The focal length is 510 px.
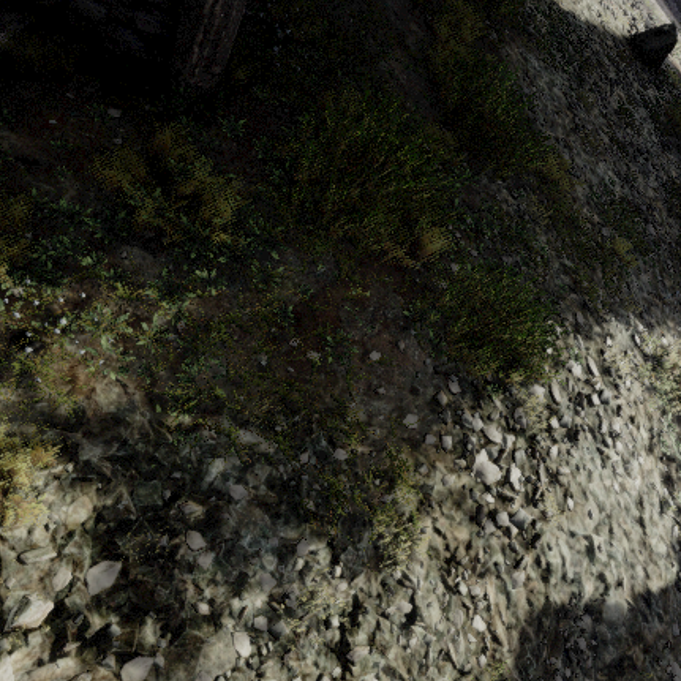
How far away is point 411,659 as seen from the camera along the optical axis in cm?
369

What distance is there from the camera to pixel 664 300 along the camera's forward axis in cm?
826

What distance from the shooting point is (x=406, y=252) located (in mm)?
5151

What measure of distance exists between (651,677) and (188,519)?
4.67 m

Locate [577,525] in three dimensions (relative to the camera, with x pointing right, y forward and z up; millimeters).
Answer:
(2412, 4976, -1886)

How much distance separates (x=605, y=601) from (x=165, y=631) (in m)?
4.09

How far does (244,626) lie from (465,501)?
7.03 feet

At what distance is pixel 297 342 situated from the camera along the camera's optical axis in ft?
14.4

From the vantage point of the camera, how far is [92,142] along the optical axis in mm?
4562

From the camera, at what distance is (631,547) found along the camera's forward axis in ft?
17.2

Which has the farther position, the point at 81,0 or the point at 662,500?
the point at 662,500

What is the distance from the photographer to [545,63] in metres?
9.75

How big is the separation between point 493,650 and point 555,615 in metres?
0.84

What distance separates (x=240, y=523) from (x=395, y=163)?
3.58 metres

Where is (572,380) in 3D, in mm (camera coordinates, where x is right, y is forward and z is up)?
(2764, 5896, -482)

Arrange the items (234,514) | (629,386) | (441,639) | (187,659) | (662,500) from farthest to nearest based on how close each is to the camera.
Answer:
(629,386)
(662,500)
(441,639)
(234,514)
(187,659)

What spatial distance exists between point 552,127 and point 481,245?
171 inches

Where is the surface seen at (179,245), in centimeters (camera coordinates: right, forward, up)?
(-138, 445, 80)

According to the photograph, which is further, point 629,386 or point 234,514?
point 629,386

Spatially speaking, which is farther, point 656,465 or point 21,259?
point 656,465

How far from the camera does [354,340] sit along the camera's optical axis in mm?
4607

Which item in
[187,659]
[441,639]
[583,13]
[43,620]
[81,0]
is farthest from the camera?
[583,13]

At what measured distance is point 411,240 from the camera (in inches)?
210
